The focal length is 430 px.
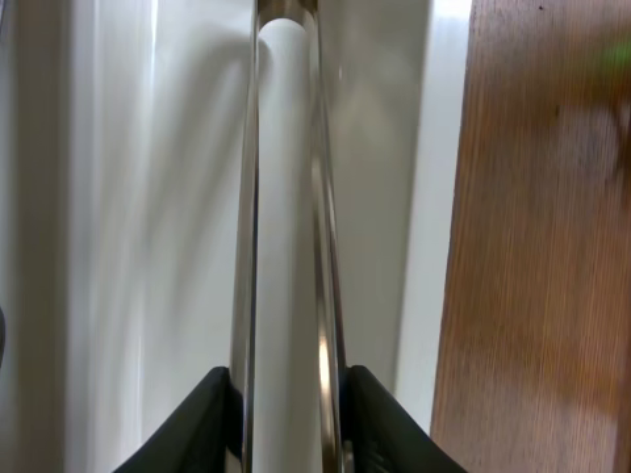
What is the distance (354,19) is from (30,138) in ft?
0.416

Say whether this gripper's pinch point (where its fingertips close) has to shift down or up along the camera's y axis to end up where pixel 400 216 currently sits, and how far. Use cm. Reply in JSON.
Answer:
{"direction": "up", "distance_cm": 4.1}

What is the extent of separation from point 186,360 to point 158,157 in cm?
8.0

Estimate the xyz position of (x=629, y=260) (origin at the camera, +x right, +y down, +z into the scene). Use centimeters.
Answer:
(17.7, 1.4, 24.9)

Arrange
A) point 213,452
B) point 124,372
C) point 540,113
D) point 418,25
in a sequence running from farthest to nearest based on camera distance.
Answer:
point 540,113
point 124,372
point 418,25
point 213,452

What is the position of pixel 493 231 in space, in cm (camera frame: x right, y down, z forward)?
(8.8, -0.2, 21.6)

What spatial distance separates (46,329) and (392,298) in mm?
122

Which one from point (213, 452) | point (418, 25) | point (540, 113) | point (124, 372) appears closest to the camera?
point (213, 452)

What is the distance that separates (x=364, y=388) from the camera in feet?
0.264

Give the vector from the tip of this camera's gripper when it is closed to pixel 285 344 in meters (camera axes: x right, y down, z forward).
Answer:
(-0.007, 0.011, 0.084)

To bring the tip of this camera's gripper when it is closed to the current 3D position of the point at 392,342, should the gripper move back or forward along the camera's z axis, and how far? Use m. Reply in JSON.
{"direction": "forward", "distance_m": 0.048}

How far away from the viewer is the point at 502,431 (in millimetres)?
231

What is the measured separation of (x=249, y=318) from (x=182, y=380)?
0.118 ft

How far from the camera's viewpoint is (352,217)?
0.168 metres

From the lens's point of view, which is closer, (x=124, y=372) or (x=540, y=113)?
(x=124, y=372)

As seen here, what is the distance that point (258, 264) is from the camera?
0.171 m

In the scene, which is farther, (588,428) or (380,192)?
(588,428)

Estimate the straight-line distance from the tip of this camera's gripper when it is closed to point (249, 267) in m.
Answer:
0.080

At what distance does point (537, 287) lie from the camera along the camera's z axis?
0.229 meters

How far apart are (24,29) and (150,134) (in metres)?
0.052

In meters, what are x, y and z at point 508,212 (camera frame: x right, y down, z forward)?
(0.096, -0.012, 0.217)

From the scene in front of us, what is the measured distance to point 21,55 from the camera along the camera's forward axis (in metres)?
0.137

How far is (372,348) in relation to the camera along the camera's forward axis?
153 mm

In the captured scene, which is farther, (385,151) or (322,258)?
(322,258)

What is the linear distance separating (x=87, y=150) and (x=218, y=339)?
8.6 cm

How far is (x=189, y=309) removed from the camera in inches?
6.50

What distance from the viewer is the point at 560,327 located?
0.237 metres
